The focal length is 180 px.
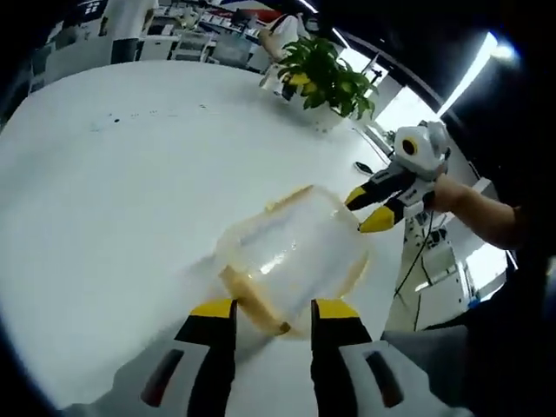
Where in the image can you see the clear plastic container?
(295,252)

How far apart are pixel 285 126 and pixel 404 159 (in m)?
0.377

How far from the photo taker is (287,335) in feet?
0.561

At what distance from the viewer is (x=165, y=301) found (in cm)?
13.4

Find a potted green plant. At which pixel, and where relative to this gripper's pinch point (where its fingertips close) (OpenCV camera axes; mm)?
(326, 74), offset (157, -480, 304)

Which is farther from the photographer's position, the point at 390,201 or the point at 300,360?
the point at 390,201

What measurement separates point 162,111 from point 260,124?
0.244 metres

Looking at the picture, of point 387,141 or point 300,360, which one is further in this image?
point 387,141

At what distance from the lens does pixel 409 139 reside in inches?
7.20

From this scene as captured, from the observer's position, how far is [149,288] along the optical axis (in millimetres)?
131

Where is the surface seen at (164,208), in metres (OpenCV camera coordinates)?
(-0.128, -0.006, 0.185)

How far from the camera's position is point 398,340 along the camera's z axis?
0.694 ft

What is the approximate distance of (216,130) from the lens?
1.057 feet

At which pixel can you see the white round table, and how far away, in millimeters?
(130, 174), 181 millimeters

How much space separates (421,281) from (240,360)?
3.502 meters

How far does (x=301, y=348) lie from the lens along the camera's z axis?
0.548 ft

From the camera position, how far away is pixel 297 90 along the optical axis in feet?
1.753

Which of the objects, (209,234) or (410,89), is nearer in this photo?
(209,234)

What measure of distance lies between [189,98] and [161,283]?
1.403 feet

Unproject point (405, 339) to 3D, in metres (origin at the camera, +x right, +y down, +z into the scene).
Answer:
(0.226, 0.218, 0.204)
